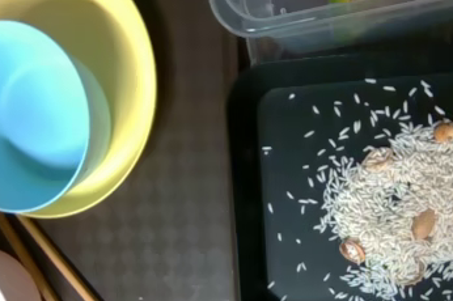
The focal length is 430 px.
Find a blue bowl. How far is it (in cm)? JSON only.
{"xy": [8, 101], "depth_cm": 31.7}
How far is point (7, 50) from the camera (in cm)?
28.8
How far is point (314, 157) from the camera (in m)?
0.28
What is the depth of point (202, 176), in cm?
30.0
